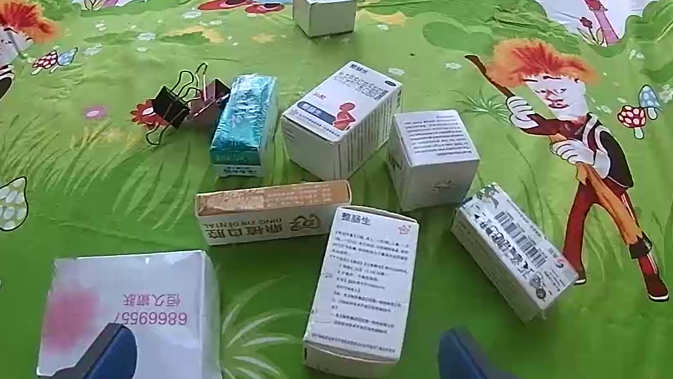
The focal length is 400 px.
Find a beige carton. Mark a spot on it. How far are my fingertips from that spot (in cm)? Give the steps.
Where the fingertips would meet: at (291, 324), depth ≈ 12.9 cm
Beige carton: at (265, 213), depth ≈ 20.2 cm
Forward = object depth - fingertip depth = 20.2 - 12.9 = 7.3 cm
Right of the fingertips ≈ -1.3 cm
Down from the fingertips ≈ -3.7 cm
Straight-line distance = √(forward² + right² + down²) = √(7.3² + (-1.3)² + (-3.7)²) = 8.3 cm
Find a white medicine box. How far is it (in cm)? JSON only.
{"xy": [432, 157], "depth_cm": 20.0}
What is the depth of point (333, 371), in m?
0.176
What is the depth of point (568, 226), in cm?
21.3
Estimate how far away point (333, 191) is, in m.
0.202
